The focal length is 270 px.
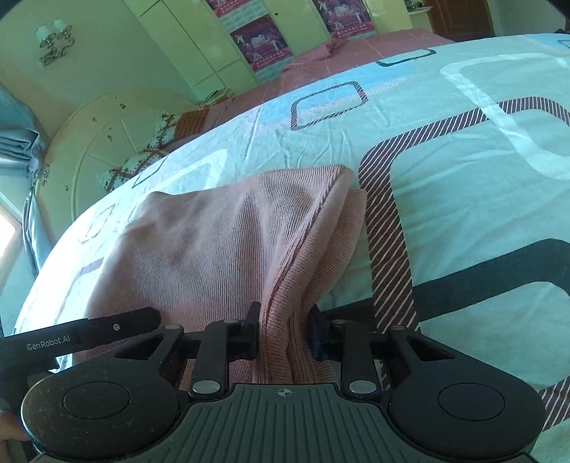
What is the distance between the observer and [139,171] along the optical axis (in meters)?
1.157

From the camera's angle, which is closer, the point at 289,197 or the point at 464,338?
the point at 464,338

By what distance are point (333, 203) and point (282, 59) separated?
232.1 cm

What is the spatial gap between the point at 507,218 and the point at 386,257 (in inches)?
3.52

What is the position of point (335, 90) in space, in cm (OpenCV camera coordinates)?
(7.4, -22.8, 33.4)

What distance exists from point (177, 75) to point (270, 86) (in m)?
1.124

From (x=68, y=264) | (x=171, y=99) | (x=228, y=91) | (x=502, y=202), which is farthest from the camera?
(x=228, y=91)

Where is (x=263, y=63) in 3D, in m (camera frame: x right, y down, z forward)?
(-0.181, -1.575, 1.890)

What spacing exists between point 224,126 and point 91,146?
1.191 m

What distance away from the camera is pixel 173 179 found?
40.9 centimetres

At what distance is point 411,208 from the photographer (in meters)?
0.170

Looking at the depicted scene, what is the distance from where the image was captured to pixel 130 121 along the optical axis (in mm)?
1365

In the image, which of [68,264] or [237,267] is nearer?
[237,267]

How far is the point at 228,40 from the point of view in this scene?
171.8 centimetres

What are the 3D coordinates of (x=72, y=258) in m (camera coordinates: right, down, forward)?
(-0.523, 0.029, 0.499)

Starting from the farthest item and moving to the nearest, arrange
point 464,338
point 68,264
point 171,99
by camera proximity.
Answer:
point 171,99 → point 68,264 → point 464,338

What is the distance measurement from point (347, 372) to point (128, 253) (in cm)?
20.2

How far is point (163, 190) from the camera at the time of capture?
40.4 centimetres

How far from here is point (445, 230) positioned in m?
0.147

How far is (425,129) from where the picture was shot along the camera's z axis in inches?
8.01

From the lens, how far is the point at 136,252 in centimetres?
19.9

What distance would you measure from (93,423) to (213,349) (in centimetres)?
4.5

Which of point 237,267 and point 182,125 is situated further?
point 182,125
